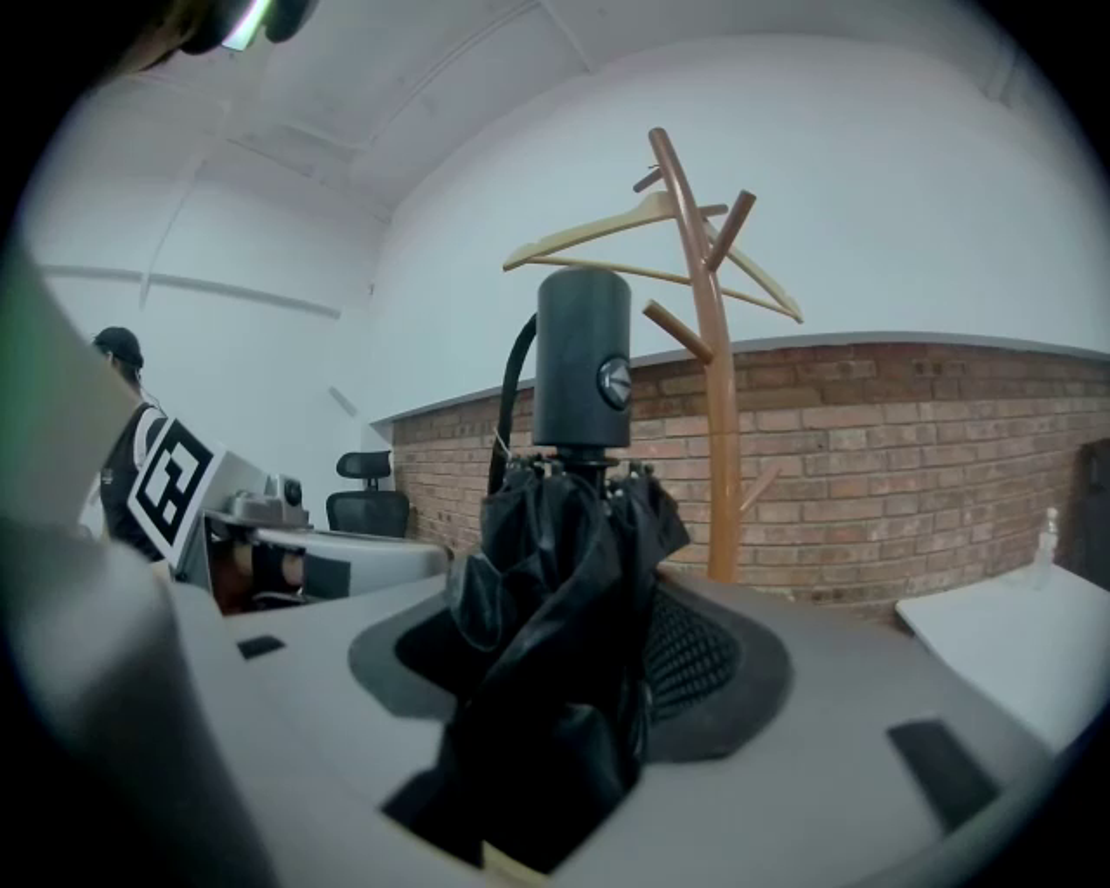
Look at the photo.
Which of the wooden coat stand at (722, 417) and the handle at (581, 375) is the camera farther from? the wooden coat stand
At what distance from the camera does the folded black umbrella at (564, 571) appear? roughly 7.6 cm
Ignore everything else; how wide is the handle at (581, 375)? roughly 3.6 cm
